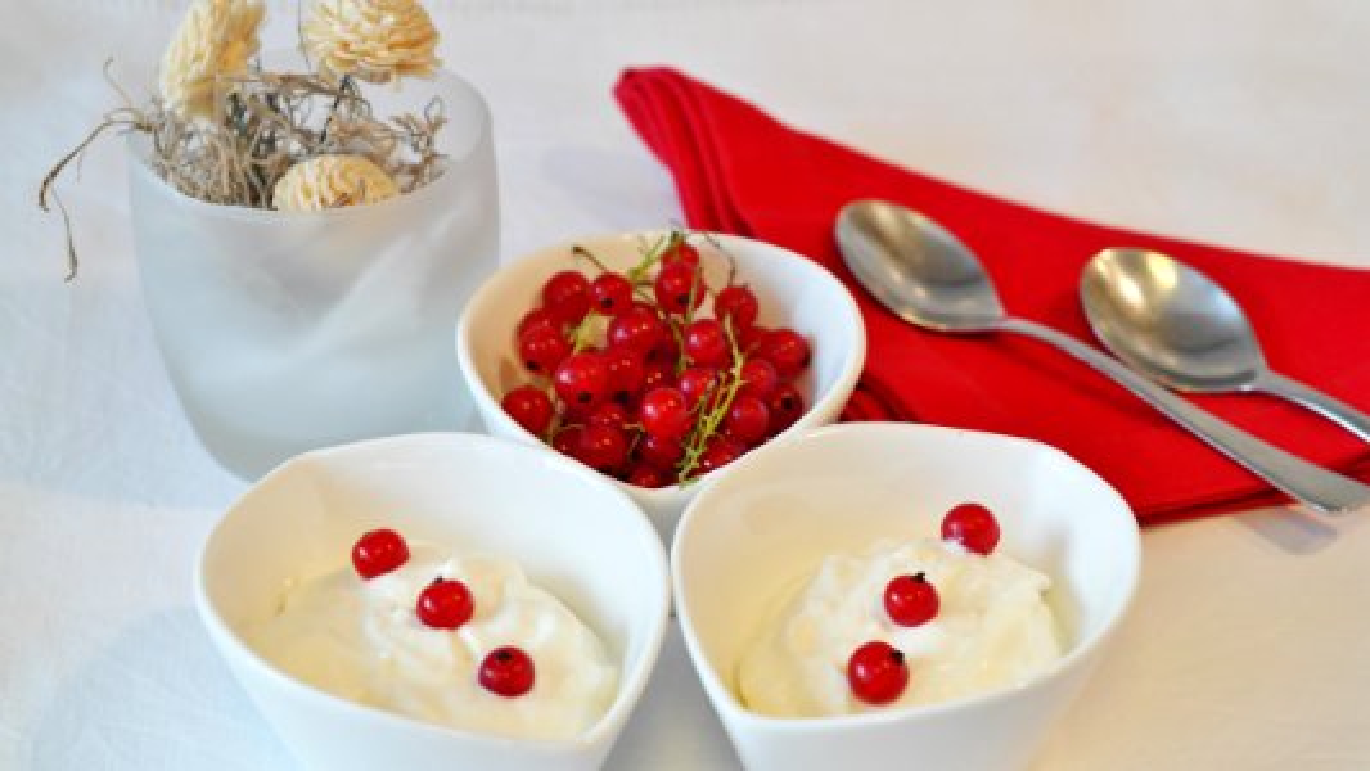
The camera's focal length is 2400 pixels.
Could you work out the distance between the square white bowl at pixel x=756, y=268 and the white bowl of red currant at pixel x=659, y=355?
Going straight from the square white bowl at pixel x=756, y=268 to the white bowl of red currant at pixel x=659, y=355 covers 3.2 cm.
Could you work out the distance between the white ceramic vase at pixel x=320, y=299 and the spoon bowl at pixel x=918, y=268?
Going straight from the white ceramic vase at pixel x=320, y=299 to the spoon bowl at pixel x=918, y=268 covers 14.0 cm.
Could you work out the distance between the yogurt dessert at pixel x=443, y=641 and the green stem on berry at pixel x=713, y=409?
Going straight from the yogurt dessert at pixel x=443, y=641 to the green stem on berry at pixel x=713, y=409 covers 7.7 cm.
Could you work out the distance between the spot at x=366, y=376 and the spot at x=317, y=299?
Going straight from the spot at x=366, y=376 to the spot at x=317, y=299 covers 2.0 cm.
Could you work out the distance between the spot at x=250, y=456 and the spot at x=931, y=132?
Going straight from the spot at x=250, y=456 to the spot at x=931, y=132 covers 21.3 cm.
